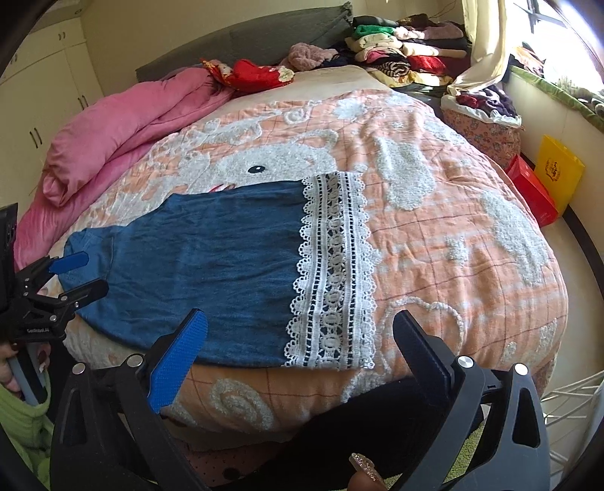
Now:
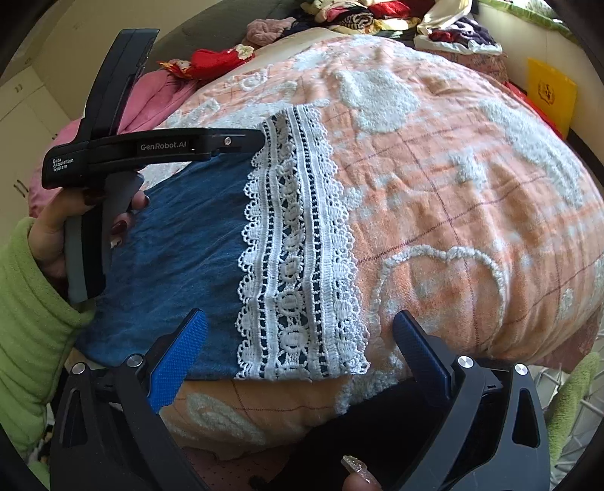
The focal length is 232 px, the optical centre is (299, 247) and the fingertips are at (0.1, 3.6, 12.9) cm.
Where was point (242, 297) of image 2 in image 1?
[293, 310]
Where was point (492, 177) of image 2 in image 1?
[472, 258]
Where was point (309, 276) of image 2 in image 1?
[347, 304]
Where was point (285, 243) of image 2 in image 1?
[329, 279]
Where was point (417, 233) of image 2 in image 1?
[414, 289]
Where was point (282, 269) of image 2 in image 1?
[326, 296]
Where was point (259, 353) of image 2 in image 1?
[303, 349]
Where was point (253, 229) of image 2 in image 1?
[305, 264]
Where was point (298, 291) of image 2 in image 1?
[338, 312]
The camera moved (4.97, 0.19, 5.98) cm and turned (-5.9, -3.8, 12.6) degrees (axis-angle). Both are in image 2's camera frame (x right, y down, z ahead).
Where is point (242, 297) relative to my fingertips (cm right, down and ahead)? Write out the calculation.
Same point in image 1: (293, 310)
Lens distortion: small
Without the rotation = (293, 310) rotated by (5.9, 3.8, -12.6) degrees = (319, 283)
Shift in x = 319 − 242 = 77 px
Pixels from centre = 319 − 299 = 20 px
Depth = (focal length × move right − pixels from centre × move ahead) ÷ shift = (232 × 4.97 − 20 × 5.98) ÷ 77 = (1153.04 − 119.6) ÷ 77 = 1033.44 ÷ 77 = 13.4 cm
Right of the camera ≈ -3.4 cm
Down from the camera ≈ 3.0 cm
From the fingertips = (right, down, depth) − fingertips = (-3.4, 3.0, 13.4) − (0.1, 3.6, 12.9) = (-3.5, -0.6, 0.5) cm
If I closed now, would that point be between the fingertips? maybe
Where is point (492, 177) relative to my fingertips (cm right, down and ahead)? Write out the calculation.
Same point in image 1: (472, 258)
Lens distortion: too large to triangulate
Depth ≈ 11.4 cm
Right of the camera ≈ 13.4 cm
Down from the camera ≈ -4.9 cm
From the fingertips = (right, down, depth) − fingertips = (13.4, -4.9, 11.4) − (0.1, 3.6, 12.9) = (13.3, -8.5, -1.5) cm
If I closed now, would that point be between the fingertips? no
